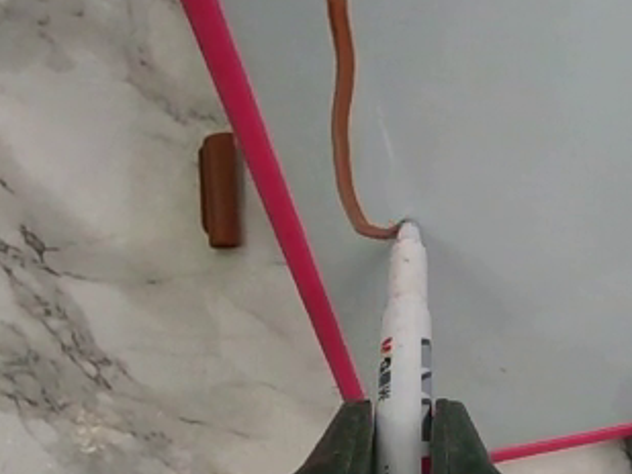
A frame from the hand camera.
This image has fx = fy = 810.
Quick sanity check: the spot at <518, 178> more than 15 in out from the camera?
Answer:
No.
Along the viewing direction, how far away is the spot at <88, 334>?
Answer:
12.3 in.
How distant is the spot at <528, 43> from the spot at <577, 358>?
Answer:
4.3 in.
